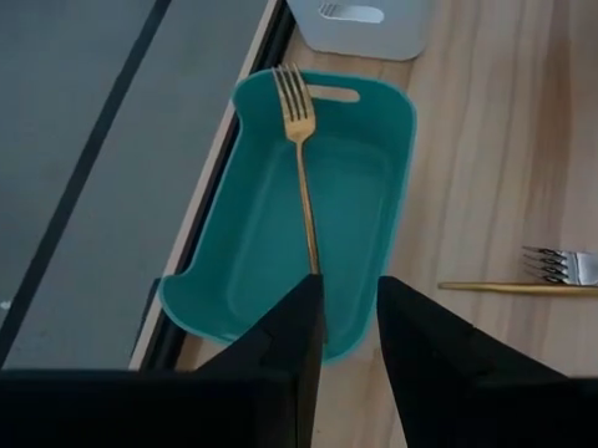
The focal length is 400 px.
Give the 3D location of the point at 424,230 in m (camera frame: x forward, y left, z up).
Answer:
(0.327, -0.103, -0.006)

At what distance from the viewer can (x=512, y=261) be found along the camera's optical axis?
0.996 ft

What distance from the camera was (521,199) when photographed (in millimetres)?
317

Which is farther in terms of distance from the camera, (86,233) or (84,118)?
(84,118)

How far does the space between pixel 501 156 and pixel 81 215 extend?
1.44 metres

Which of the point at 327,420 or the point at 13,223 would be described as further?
the point at 13,223

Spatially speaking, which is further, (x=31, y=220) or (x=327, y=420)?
(x=31, y=220)

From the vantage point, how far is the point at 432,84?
368 millimetres

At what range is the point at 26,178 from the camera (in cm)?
155.2

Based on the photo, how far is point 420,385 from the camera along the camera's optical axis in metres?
0.07

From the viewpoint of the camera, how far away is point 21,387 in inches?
1.38

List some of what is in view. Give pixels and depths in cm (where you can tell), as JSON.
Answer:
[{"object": "gold fork", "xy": [299, 162]}, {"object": "teal bin", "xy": [368, 148], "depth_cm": 35.0}]

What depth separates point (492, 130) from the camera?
34.1 centimetres

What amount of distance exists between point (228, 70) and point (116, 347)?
1025 mm

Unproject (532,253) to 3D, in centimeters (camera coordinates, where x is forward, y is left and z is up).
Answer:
(30.2, -18.1, -2.3)

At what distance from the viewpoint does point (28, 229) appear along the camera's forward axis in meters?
1.47

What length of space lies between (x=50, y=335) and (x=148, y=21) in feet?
4.13

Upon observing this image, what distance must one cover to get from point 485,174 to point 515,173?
2.4 centimetres
